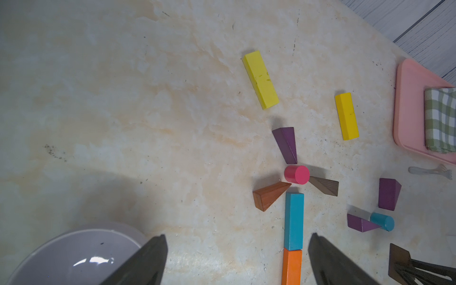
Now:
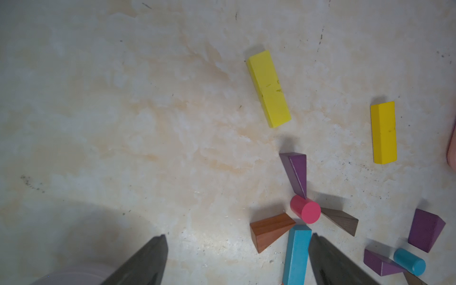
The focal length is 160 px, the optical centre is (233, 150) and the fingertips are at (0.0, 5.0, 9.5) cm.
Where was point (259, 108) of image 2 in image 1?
[254, 94]
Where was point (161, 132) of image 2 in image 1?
[176, 110]
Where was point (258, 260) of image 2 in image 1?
[262, 226]
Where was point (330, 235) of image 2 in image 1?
[319, 202]
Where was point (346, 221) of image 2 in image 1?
[329, 183]
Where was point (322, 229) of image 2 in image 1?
[311, 196]
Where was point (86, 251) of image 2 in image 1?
[103, 219]
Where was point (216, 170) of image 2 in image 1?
[222, 143]
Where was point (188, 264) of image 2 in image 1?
[200, 231]
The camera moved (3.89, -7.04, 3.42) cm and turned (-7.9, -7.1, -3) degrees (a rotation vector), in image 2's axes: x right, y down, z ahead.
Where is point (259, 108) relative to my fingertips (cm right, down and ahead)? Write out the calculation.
Same point in image 1: (254, 94)
Lens distortion: small
With the camera's turn undone = (254, 94) rotated by (7.9, 7.1, 3) degrees = (280, 68)
Shift in y = 68 - 108 = -40 px
Pixels from centre = 68 - 150 = -82 px
Depth = (focal length * move down - pixels from centre * move ahead) / shift = (160 * (-7.04) - (-82) * 3.42) / (-40) = (-1126.4 - (-280.44)) / (-40) = -845.96 / (-40) = 21.1 cm
Right of the camera: about 3.5 cm
Down from the camera: about -5.2 cm
From the fingertips = (right, down, depth) - fingertips = (3.5, -5.2, 21.1) - (0.0, 5.0, 9.5) = (3.5, -10.2, 11.6) cm
Would closing now pinch that exact spot? no
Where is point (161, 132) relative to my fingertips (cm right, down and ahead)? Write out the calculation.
Same point in image 1: (176, 110)
Lens distortion: small
With the camera's turn undone = (176, 110) rotated by (7.9, 7.1, 3) degrees = (198, 85)
Shift in y = 85 - 132 = -47 px
Pixels from centre = 85 - 150 = -65 px
Depth = (focal length * move down - pixels from centre * move ahead) / shift = (160 * (-7.04) - (-65) * 3.42) / (-47) = (-1126.4 - (-222.3)) / (-47) = -904.1 / (-47) = 19.2 cm
Right of the camera: about -8.7 cm
Down from the camera: about -2.0 cm
From the fingertips = (right, down, depth) - fingertips = (-8.7, -2.0, 19.2) - (0.0, 5.0, 9.5) = (-8.7, -7.0, 9.7) cm
Would closing now pinch that exact spot? no
